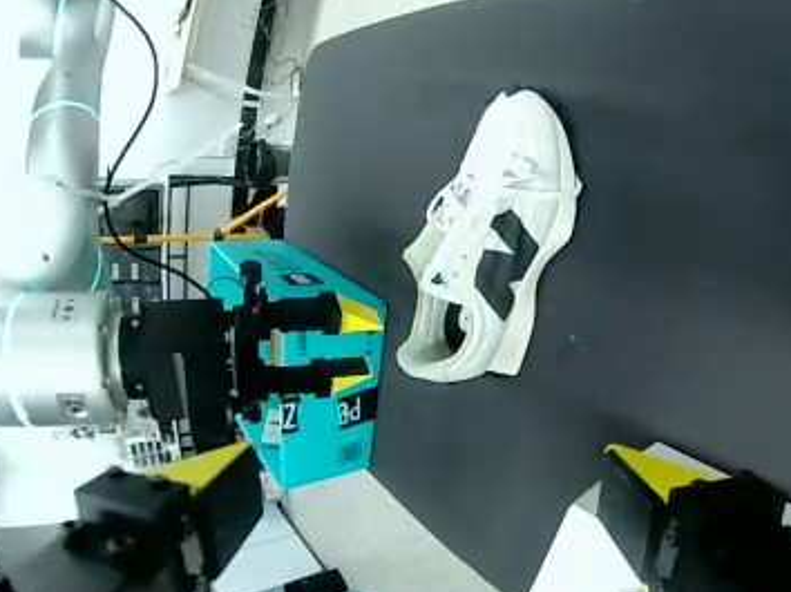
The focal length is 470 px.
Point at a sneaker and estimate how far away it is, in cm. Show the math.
Pixel: (506, 215)
Edges: (435, 380), (542, 101)
Apparent size = √((542 - 435)² + (380 - 101)²) = 299 px
True size ≈ 27.5 cm
Depth = focal length · true size / apparent size = 470 · 27.5 / 299 = 43.2 cm
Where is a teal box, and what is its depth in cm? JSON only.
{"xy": [311, 438], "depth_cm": 63.4}
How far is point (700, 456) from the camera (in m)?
0.327
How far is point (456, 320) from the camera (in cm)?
48.8
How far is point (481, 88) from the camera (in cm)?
49.3
